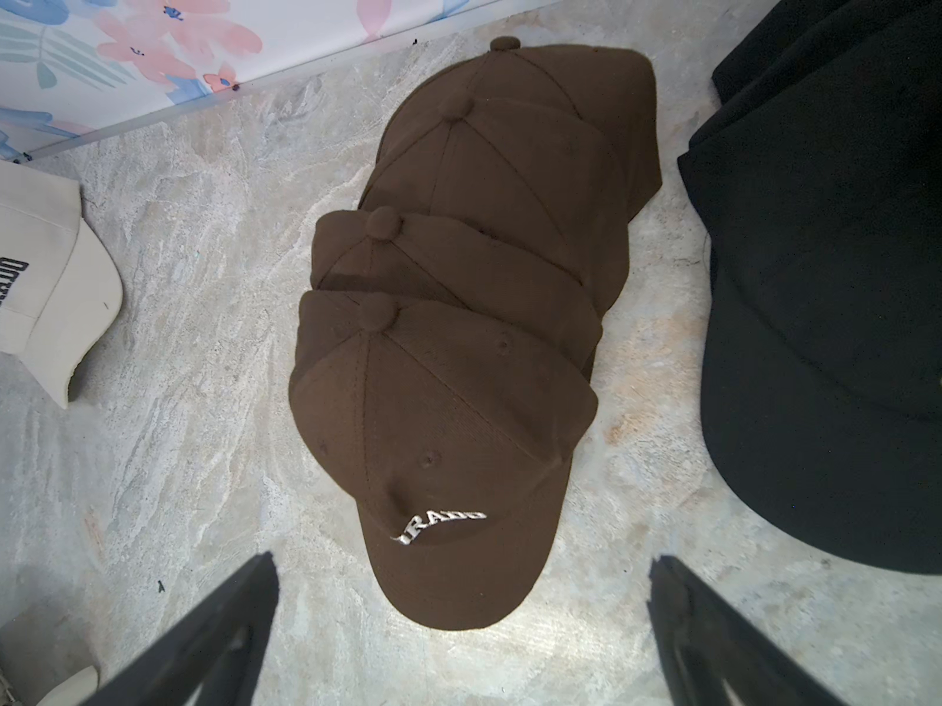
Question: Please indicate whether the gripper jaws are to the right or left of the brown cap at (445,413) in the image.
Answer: right

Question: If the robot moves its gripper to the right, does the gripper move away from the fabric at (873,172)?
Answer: no

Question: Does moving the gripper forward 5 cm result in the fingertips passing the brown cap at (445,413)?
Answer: no

